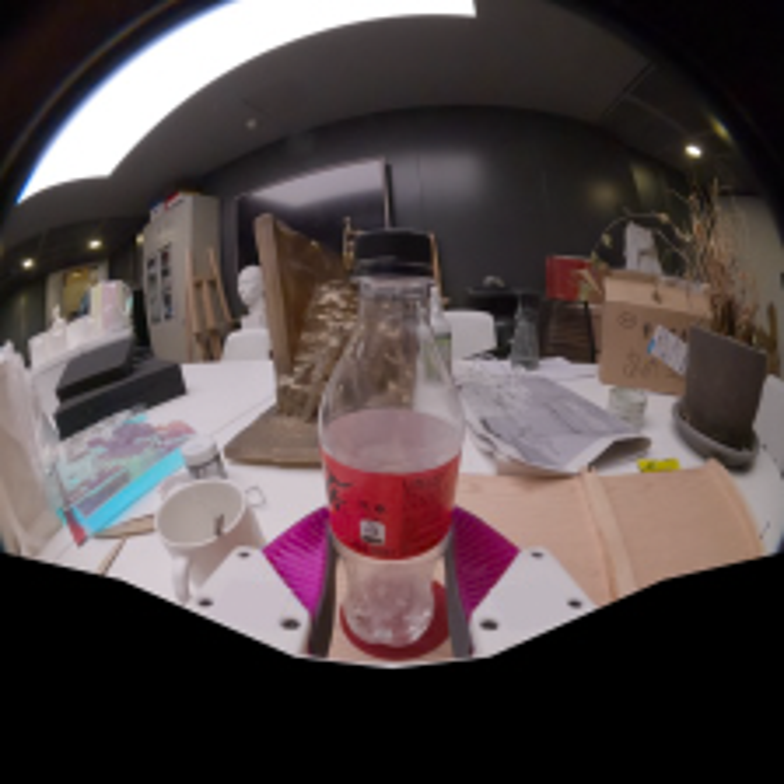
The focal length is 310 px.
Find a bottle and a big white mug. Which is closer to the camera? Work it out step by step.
Bottle: at (390, 414), depth ≈ 9.0 cm
Big white mug: at (201, 519), depth ≈ 22.6 cm
Comparison: 9.0 < 22.6
Closer: bottle
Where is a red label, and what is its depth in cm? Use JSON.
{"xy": [376, 516], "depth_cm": 9.7}
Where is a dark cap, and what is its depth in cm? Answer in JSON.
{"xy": [386, 250], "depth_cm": 8.6}
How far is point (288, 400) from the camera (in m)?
0.504
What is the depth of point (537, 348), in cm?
77.3
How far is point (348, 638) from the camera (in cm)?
16.6
